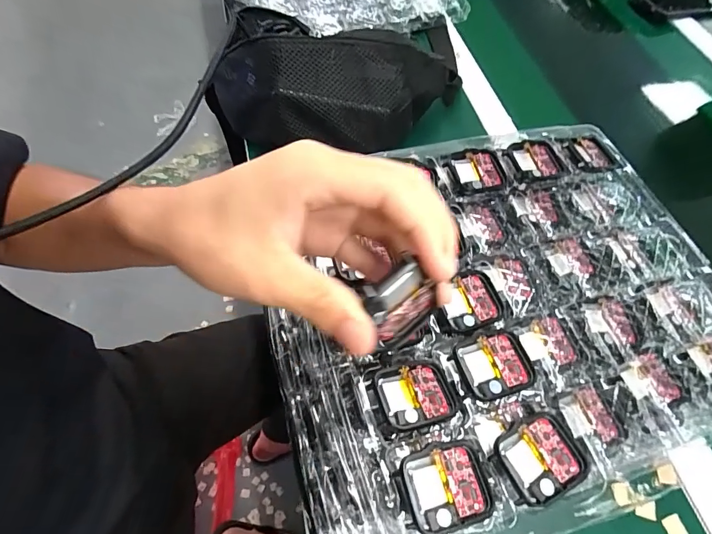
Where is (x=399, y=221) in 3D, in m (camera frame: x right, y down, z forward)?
(0.018, -0.018, 0.167)

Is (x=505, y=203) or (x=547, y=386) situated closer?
(x=547, y=386)

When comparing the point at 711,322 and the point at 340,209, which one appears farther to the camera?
the point at 711,322

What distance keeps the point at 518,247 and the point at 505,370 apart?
0.333ft

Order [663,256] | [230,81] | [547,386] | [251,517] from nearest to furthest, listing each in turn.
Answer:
[547,386], [663,256], [230,81], [251,517]

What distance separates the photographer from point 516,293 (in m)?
0.281

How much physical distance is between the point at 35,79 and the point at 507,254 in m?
2.248

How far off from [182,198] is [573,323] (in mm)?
252

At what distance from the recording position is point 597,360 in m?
0.259

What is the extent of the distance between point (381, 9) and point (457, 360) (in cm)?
53.8

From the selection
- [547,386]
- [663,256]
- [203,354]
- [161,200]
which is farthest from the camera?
[203,354]

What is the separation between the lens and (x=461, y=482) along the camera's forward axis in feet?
0.681

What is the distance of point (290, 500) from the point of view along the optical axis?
3.024 ft

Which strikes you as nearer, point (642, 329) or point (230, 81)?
point (642, 329)

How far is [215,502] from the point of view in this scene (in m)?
0.913

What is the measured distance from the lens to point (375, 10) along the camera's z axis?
575 mm

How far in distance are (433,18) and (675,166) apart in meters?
0.845

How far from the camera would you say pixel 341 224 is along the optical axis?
0.695 ft

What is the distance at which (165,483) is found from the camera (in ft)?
1.349

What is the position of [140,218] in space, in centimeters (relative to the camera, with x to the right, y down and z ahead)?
(-10.9, -2.5, 20.5)

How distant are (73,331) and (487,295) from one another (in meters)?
0.392

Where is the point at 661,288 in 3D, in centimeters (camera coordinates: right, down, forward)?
(22.6, 1.6, 30.0)

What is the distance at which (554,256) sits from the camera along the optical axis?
0.299m
